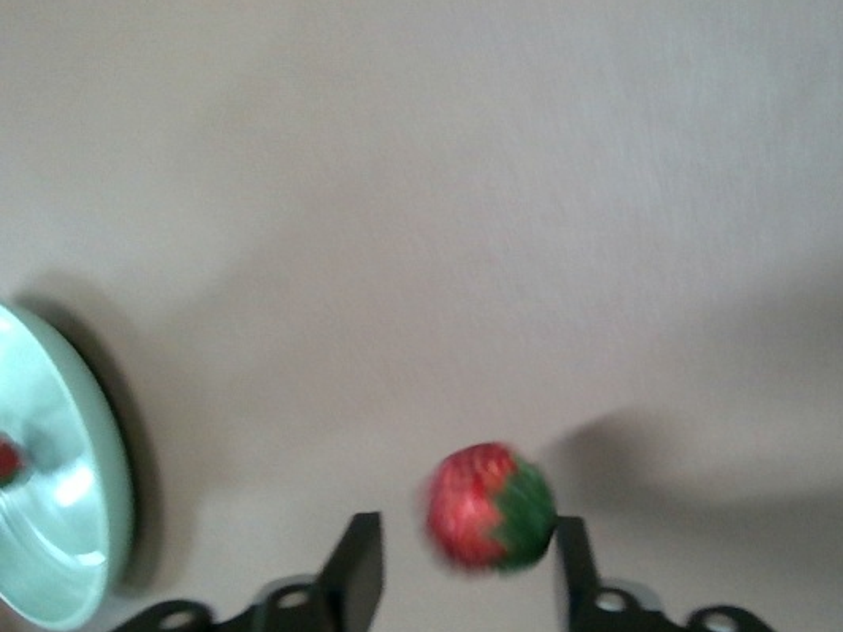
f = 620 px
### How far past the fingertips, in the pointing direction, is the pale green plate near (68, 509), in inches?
7.4 inches.

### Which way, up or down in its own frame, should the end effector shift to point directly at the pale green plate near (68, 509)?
Down.

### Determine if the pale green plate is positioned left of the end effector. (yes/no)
Yes.

